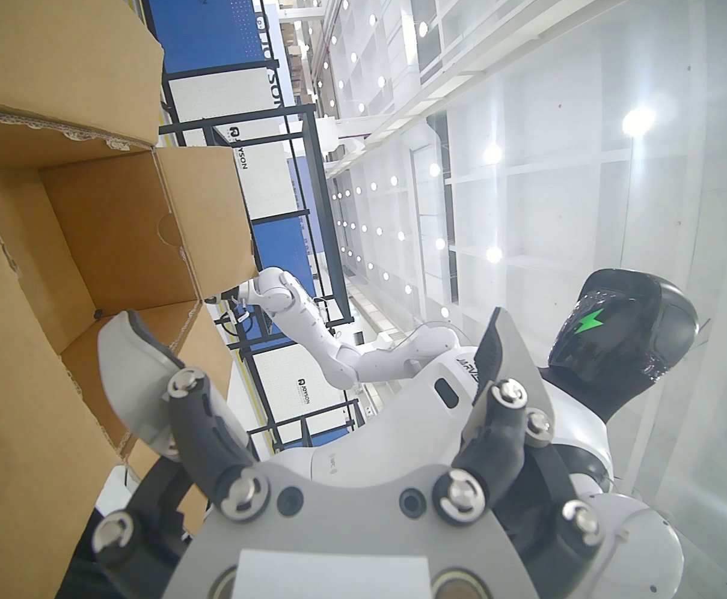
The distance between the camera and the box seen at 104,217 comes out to 37 cm.
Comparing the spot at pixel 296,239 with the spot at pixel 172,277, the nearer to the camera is the spot at pixel 172,277.
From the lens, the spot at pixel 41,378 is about 14 cm away.
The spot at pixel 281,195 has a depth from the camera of 298 cm.
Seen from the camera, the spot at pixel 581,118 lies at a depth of 267 cm.
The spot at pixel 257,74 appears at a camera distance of 256 cm.
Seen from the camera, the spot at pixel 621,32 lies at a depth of 211 cm.
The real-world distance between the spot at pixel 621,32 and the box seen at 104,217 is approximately 366 cm.
